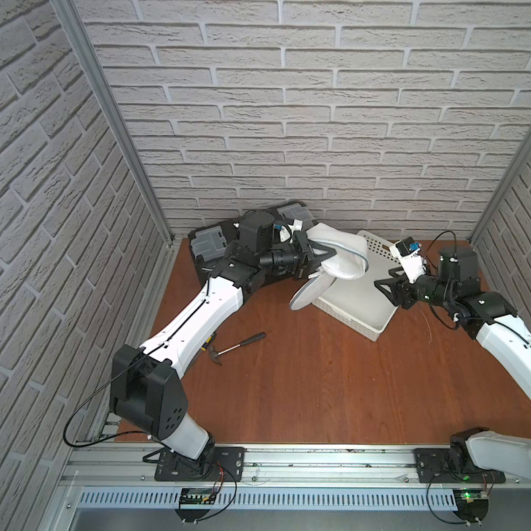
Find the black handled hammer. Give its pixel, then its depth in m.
(213, 352), 0.927 m
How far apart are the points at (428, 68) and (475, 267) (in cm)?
55.6
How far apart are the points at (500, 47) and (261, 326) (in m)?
0.963
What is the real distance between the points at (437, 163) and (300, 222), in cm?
56.0
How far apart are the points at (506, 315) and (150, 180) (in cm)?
107.0
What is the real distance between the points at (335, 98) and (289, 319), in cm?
65.1
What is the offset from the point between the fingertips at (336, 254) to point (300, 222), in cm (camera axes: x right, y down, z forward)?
-8.2, -7.6, 2.6
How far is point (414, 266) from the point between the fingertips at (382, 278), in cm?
11.8
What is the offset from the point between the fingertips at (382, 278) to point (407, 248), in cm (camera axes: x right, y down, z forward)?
2.3, -6.3, -12.2
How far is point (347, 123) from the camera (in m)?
0.925
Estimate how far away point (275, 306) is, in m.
1.039
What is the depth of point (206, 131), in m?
0.943
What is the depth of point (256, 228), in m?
0.582
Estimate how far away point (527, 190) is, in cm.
98.1
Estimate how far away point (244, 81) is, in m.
0.834
